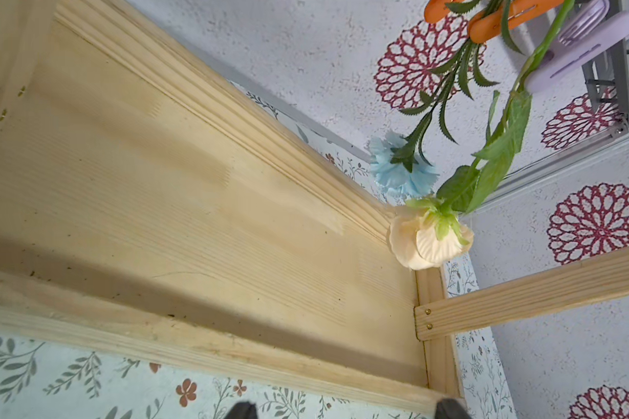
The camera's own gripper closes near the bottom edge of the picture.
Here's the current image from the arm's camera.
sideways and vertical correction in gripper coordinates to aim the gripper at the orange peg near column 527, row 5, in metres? right: 0.106 metres, up: 0.105 metres
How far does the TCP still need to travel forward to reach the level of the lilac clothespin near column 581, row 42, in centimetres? 14.5 centimetres
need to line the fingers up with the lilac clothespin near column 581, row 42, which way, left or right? right
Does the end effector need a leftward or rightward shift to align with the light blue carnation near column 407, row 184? right
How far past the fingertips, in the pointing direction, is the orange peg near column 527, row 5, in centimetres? 18.2 centimetres
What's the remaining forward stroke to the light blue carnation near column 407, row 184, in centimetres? 21.7 centimetres
